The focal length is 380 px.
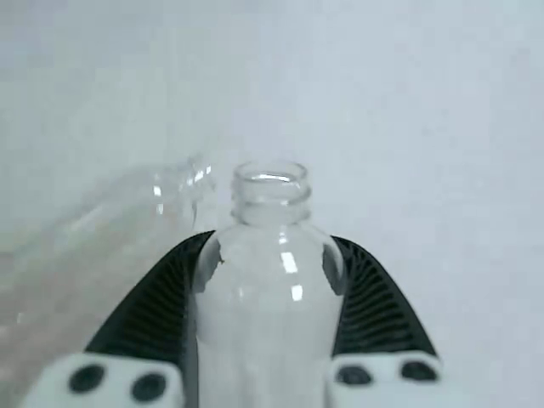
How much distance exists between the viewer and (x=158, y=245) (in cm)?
20.1

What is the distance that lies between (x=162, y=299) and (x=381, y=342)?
5.6cm

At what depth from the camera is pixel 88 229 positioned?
20.1 cm

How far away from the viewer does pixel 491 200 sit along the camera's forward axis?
23.4cm

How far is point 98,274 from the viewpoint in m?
0.194

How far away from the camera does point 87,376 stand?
7.4cm

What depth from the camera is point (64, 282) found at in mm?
191

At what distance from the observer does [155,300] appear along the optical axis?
0.101 metres

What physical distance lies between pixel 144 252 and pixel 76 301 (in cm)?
3.9

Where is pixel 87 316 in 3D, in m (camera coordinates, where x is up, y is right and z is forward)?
(-0.055, -0.093, 0.187)

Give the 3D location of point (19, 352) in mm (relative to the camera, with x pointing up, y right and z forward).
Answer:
(-69, -121, 178)

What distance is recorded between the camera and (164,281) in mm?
108

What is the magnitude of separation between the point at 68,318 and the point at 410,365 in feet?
0.551

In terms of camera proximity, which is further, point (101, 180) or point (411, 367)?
point (101, 180)

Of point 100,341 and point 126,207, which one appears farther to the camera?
point 126,207

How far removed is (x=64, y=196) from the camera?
0.672 ft

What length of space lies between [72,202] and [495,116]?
26.6 centimetres

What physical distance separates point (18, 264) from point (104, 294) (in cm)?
4.6

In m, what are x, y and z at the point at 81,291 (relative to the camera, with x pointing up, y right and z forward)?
(-0.043, -0.097, 0.190)

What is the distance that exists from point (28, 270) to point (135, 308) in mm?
129
